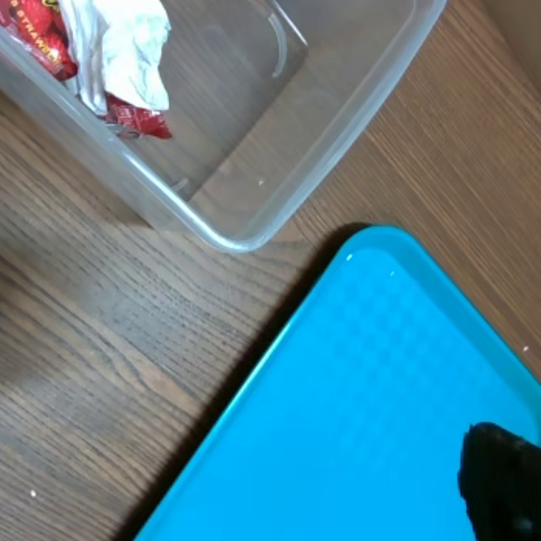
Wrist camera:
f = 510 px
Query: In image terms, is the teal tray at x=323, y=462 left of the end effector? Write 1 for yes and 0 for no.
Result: 0
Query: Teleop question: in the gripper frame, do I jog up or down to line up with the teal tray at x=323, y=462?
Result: Down.
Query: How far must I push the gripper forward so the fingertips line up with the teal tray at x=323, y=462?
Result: 174 millimeters.
